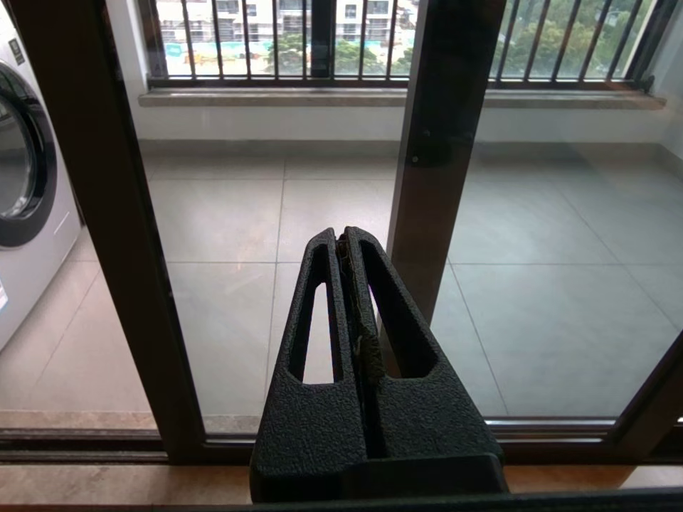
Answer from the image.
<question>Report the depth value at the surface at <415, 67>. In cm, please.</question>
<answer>48.3 centimeters</answer>
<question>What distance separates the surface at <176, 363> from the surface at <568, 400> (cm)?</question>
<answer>70.8 centimeters</answer>
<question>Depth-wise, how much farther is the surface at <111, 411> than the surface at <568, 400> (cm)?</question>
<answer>22.9 centimeters</answer>
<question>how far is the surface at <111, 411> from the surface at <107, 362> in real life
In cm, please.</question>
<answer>16.4 centimeters</answer>
